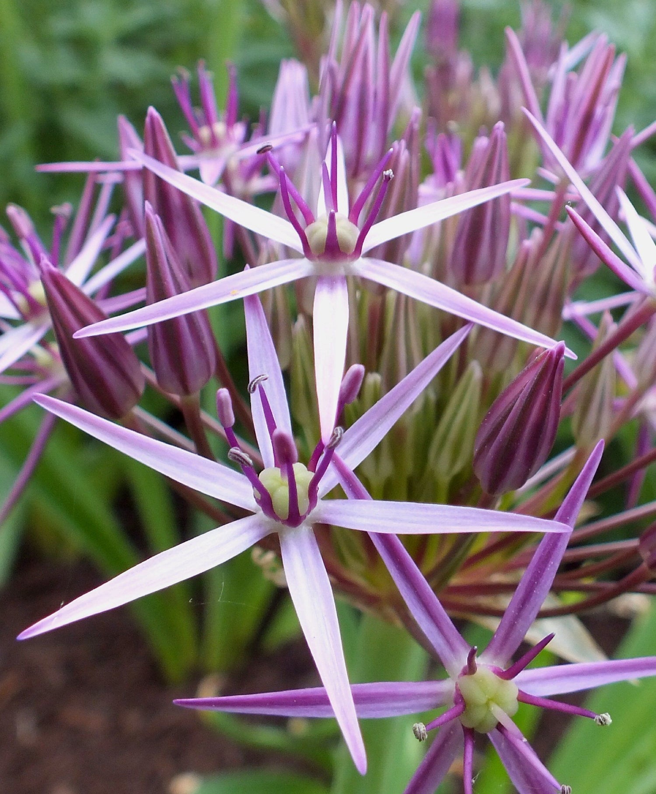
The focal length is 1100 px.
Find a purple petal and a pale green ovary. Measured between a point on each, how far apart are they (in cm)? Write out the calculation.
Purple petal: pixel (322, 704), depth ≈ 6.6 cm
Pale green ovary: pixel (486, 698), depth ≈ 7.0 cm
Gap in the image plane ≈ 1.0 cm
Depth gap = 7.0 - 6.6 = 0.4 cm
Distance = √(gap in the image plane² + depth gap²) = √(1.0² + 0.4²) = 1.1 cm
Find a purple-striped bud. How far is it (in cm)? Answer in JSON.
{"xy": [176, 333], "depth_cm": 8.0}
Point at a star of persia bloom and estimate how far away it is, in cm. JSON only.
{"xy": [281, 506], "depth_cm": 7.3}
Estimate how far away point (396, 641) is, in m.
0.104
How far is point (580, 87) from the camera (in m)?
0.104
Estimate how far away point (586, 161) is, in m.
0.106
